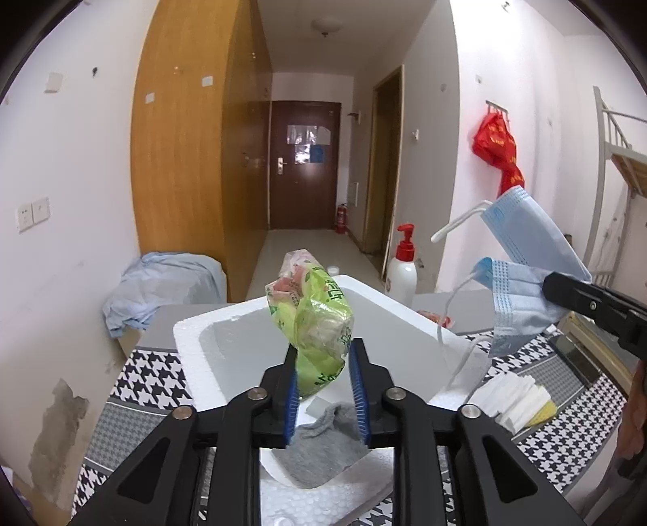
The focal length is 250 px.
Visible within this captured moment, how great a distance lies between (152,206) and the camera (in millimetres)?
1131

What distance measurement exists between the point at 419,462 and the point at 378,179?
2836 mm

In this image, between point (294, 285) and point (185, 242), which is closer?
point (294, 285)

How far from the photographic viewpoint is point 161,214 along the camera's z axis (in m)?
1.16

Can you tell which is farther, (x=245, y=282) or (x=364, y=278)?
(x=364, y=278)

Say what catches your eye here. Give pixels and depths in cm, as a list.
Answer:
- open white foam box [194, 336]: 16.1 cm
- green plastic tissue pack [313, 319]: 10.6 cm
- grey sock [323, 449]: 20.9 cm

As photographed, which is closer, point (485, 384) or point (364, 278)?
point (485, 384)

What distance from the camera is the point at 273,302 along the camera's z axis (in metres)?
0.13

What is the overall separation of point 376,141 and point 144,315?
2.63 m

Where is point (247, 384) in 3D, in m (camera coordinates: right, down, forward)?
(-0.073, 0.097, 0.212)

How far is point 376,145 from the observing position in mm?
2397

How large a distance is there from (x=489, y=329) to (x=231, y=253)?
1419mm

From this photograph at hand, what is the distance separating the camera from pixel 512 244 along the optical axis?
133 millimetres

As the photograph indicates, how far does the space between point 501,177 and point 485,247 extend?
1.568 ft

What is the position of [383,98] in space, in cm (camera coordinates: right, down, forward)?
(62.5, -198.6, 211.0)

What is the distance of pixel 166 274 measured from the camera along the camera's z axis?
3.587 feet

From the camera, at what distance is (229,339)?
19.0cm

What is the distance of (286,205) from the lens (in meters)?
3.69
